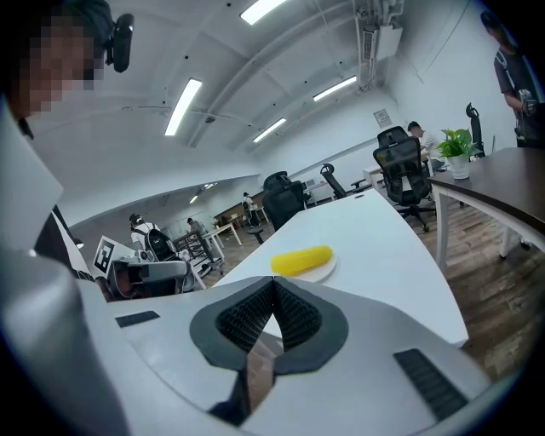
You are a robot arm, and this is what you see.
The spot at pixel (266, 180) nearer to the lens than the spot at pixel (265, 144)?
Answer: yes
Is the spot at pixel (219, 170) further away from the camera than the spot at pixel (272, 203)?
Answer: yes
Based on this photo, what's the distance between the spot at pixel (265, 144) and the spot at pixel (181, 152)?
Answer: around 3.33 metres
